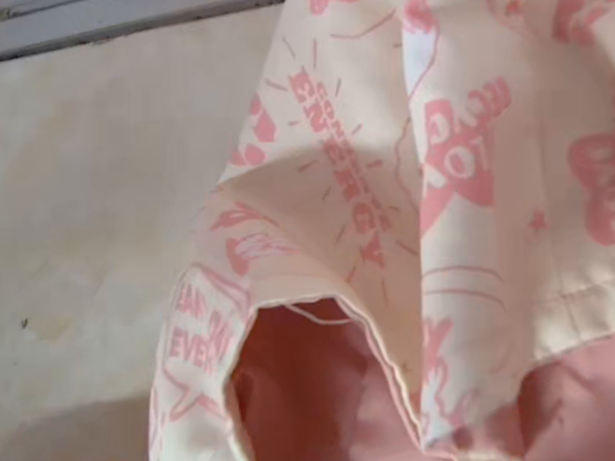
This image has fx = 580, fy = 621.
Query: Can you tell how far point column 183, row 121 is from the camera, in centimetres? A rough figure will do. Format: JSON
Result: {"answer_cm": 30}
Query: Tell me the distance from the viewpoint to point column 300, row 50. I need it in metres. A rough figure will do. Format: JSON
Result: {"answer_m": 0.22}
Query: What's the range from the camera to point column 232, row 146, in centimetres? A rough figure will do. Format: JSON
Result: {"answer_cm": 28}
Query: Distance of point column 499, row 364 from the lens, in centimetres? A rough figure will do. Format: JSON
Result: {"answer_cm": 13}
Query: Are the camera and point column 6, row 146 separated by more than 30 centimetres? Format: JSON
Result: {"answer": true}
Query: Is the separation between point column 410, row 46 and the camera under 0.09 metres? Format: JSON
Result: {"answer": false}
